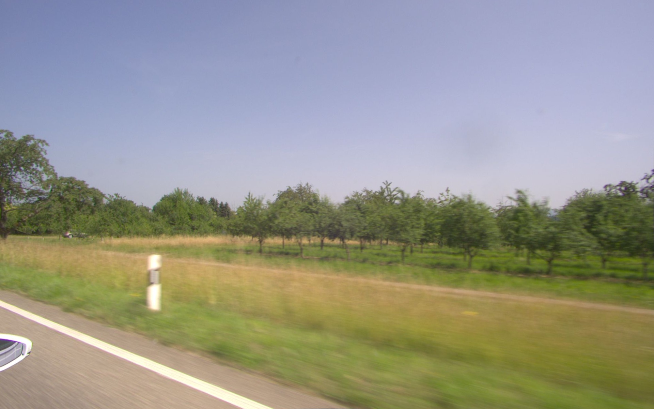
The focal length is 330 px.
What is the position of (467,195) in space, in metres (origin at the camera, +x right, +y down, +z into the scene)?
(10.42, -1.06, 24.86)

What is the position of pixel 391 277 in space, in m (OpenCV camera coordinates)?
(3.50, 3.49, 18.14)

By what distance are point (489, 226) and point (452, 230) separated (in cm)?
232

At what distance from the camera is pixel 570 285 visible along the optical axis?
16.1 metres

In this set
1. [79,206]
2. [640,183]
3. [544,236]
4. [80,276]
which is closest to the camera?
[80,276]

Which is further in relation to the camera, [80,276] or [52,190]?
[52,190]

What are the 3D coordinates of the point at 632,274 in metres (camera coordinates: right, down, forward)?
(16.74, 3.35, 18.34)

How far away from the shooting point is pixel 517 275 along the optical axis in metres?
19.6

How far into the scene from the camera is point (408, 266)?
1991 centimetres

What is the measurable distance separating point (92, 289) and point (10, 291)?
1.31m

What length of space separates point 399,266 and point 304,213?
873 centimetres

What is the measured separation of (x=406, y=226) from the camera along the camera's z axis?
26.3 metres

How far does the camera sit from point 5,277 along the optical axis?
25.2 feet

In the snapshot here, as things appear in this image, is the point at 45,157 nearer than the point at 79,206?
Yes

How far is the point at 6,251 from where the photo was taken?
1307 centimetres

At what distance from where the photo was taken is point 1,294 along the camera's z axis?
20.4 ft

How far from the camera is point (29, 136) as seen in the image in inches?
788

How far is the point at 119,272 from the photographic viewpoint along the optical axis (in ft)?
28.6

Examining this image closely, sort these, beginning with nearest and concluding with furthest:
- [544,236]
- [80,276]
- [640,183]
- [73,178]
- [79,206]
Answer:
[80,276] → [544,236] → [73,178] → [79,206] → [640,183]

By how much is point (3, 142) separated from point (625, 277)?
37187 mm

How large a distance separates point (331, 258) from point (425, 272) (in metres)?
6.56

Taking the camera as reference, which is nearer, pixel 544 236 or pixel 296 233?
pixel 544 236

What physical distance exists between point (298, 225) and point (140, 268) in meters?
16.8
